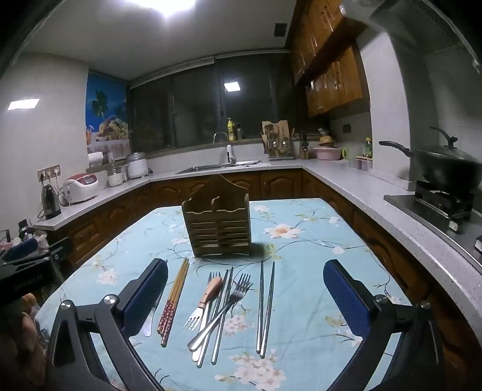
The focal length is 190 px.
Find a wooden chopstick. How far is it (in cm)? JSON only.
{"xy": [168, 306], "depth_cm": 27.7}
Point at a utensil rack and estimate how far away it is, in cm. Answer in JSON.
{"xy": [216, 212], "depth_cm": 39.5}
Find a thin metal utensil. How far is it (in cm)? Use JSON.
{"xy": [271, 283], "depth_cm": 32.4}
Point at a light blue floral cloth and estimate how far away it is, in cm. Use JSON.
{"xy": [312, 344], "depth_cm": 18.6}
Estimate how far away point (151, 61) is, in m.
1.539
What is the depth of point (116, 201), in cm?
116.4
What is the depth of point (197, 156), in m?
2.063
